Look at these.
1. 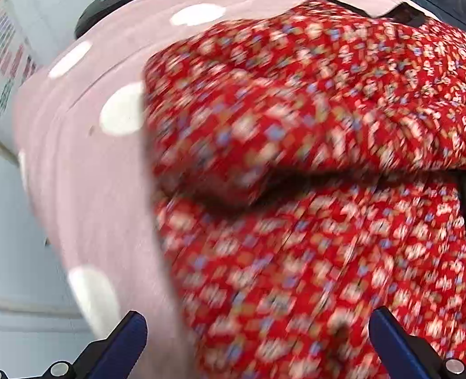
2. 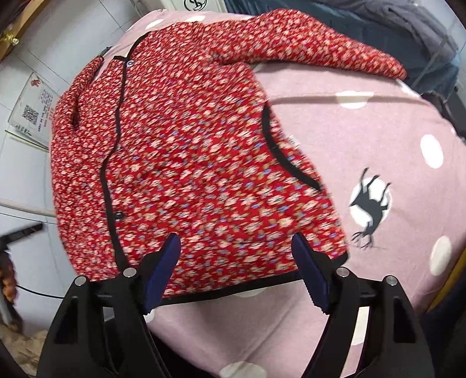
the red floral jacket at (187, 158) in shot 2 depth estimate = 24.7 cm.
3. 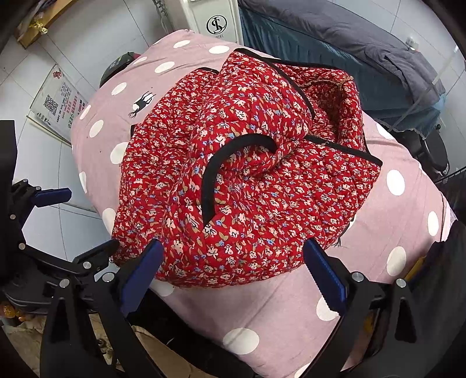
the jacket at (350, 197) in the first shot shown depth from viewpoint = 17.3 cm.
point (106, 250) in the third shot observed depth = 22.1 cm.
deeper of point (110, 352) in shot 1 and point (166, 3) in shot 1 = Point (166, 3) in shot 1.
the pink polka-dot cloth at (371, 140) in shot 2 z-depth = 21.2 cm.
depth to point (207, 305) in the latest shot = 29.4 cm.
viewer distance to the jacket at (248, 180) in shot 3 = 26.8 cm.
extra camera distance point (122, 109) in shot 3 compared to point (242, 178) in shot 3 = 21.7 cm.
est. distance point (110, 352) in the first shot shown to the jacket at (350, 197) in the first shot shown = 16.4 cm.
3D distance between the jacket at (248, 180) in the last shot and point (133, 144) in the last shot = 22.1 cm.
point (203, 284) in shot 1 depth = 14.9 cm.
